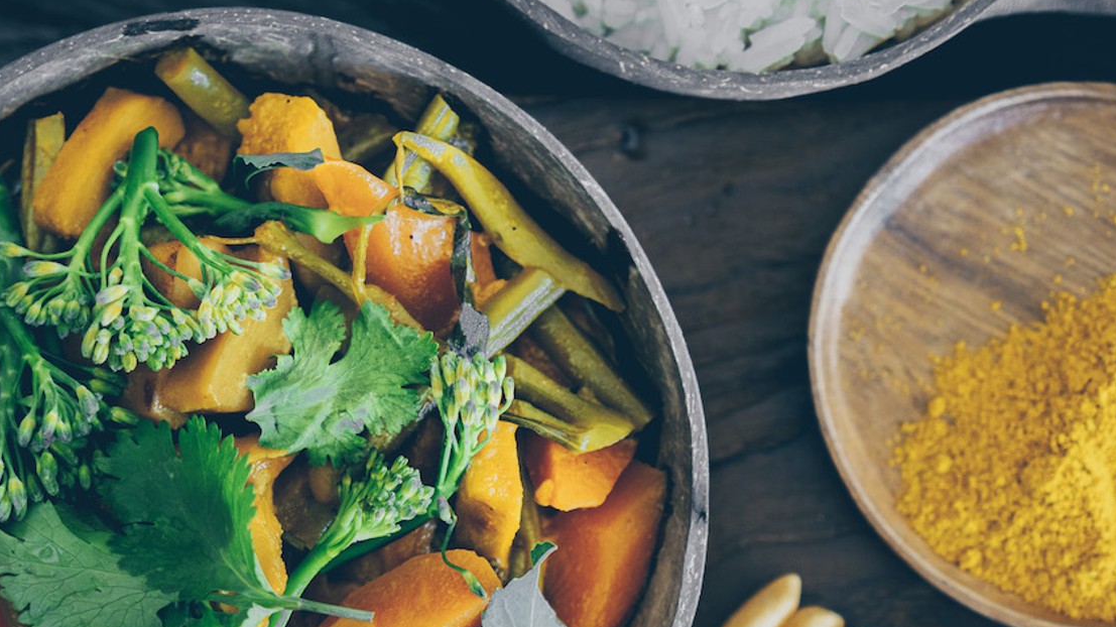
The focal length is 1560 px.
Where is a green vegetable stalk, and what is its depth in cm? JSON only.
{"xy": [18, 407], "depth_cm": 19.9}
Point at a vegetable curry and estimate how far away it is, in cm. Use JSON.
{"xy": [252, 463], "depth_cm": 20.3}
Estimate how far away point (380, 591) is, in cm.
21.0
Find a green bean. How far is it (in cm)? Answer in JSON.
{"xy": [510, 220], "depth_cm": 21.8}
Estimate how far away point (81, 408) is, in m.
0.198
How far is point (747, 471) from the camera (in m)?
0.265
